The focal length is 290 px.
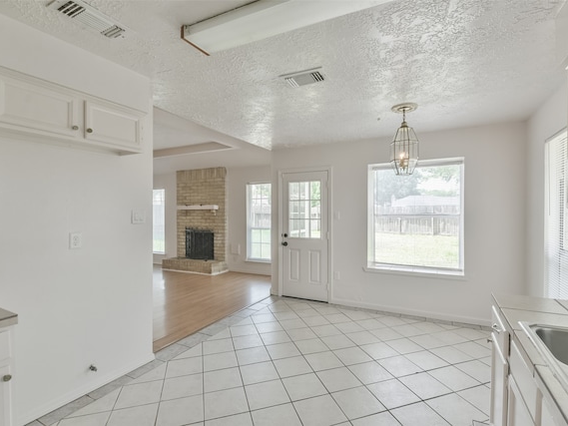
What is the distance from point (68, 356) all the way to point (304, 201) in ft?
10.8

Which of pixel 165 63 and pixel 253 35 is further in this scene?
pixel 165 63

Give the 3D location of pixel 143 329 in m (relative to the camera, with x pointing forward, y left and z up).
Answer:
(2.58, 1.23, -1.02)

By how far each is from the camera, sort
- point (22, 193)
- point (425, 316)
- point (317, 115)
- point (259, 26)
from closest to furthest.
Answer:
point (259, 26) → point (22, 193) → point (317, 115) → point (425, 316)

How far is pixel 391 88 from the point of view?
2374 mm

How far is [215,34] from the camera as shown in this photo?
5.36ft

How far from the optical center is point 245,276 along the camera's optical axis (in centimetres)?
634

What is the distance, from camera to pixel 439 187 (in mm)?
3660

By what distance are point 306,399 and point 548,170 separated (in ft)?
9.73

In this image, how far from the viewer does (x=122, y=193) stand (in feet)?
7.86

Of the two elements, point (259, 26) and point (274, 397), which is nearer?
point (259, 26)

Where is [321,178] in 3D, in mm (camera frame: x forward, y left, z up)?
(4359, -588, 534)

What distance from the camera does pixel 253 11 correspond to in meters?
1.46

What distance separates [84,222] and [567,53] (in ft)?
10.0

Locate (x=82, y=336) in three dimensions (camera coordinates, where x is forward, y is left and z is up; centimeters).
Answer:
(214, 145, -89)

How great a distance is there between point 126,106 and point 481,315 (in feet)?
14.1

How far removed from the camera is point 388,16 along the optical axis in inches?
59.1

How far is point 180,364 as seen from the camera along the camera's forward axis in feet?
8.56

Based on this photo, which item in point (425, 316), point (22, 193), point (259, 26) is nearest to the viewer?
point (259, 26)

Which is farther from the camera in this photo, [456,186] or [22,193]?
[456,186]

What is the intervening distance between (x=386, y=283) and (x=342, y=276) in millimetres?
631

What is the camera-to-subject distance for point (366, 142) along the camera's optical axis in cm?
403

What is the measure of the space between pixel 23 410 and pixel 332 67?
300cm
